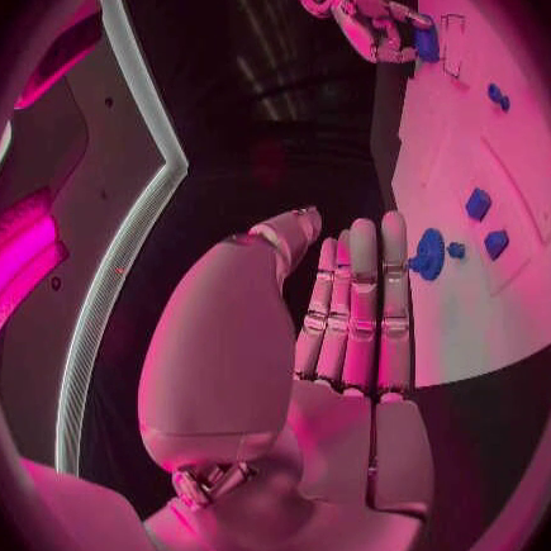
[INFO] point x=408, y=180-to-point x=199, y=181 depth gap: 103.6 cm
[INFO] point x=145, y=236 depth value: 121.0 cm
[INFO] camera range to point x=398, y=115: 26.1 cm
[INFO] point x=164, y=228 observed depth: 118.2 cm
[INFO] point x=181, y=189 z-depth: 133.6 cm
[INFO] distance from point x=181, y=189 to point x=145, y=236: 45.8 cm
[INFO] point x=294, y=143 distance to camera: 103.1 cm
